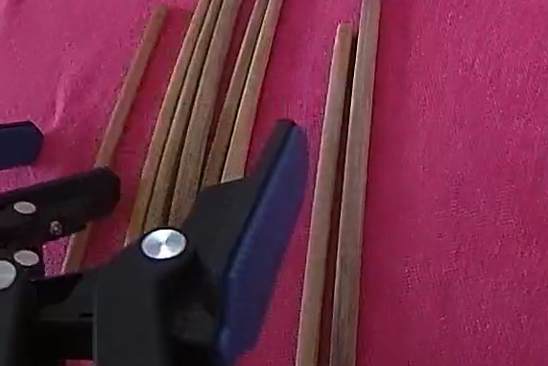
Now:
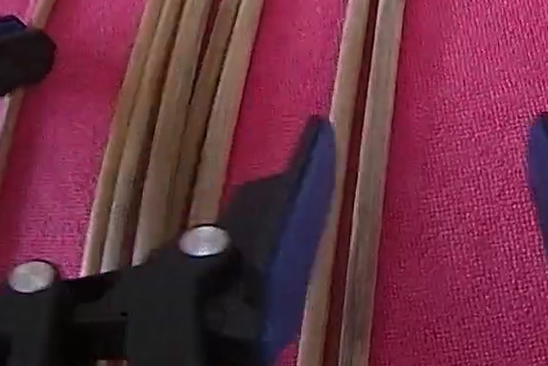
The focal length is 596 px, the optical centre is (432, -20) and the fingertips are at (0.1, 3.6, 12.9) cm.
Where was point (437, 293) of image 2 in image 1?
[410, 335]
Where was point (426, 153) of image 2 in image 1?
[394, 227]
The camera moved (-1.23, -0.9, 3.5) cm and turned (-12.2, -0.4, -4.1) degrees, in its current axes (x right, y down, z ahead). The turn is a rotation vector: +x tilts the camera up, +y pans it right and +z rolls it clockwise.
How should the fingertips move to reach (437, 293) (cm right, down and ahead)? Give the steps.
Match in image 1: (410, 335)
Lens distortion: too large to triangulate
Depth by eye: about 12.7 cm
Right of the camera: about 0.1 cm
Down from the camera: about 7.4 cm
Offset = (right, down, depth) - fingertips = (0.1, 7.4, 12.7) - (0.1, 3.6, 12.9) = (0.0, 3.8, -0.2) cm
Between the fingers? no
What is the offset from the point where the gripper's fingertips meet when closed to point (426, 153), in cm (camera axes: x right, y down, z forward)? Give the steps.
Match in image 1: (394, 227)
Lens distortion: too large to triangulate
Depth by eye: about 14.4 cm
Right of the camera = (x - centre x) * depth / focal length = (426 - 432) * 14.4 / 596 = -0.1 cm
Down from the camera = (y - centre y) * depth / focal length = (153 - (-20)) * 14.4 / 596 = 4.2 cm
Offset = (right, down, depth) - fingertips = (-0.1, 4.2, 14.4) - (0.1, 3.6, 12.9) = (-0.2, 0.6, 1.5) cm
Between the fingers? maybe
